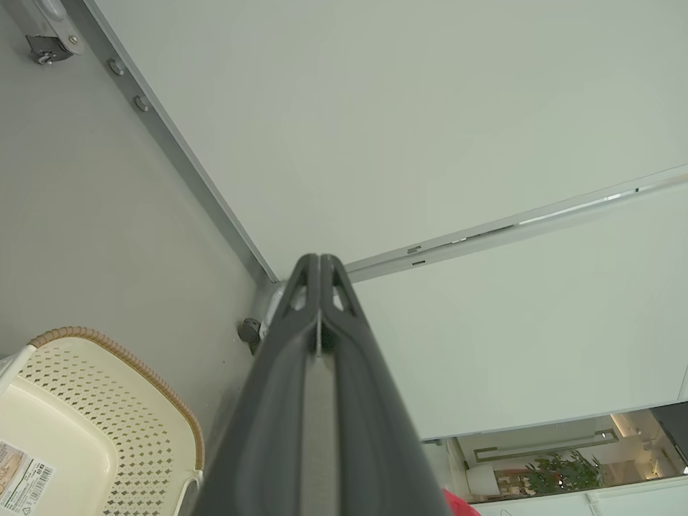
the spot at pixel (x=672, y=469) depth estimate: 376 cm.
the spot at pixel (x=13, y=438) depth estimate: 38 cm.
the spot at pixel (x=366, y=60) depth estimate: 67 cm.
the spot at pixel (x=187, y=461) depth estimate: 47 cm.
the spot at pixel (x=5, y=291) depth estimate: 41 cm.
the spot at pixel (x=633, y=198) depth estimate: 87 cm.
